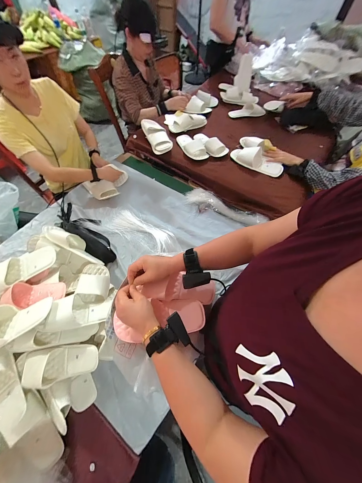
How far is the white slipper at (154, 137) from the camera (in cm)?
103.9
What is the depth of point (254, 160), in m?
0.916
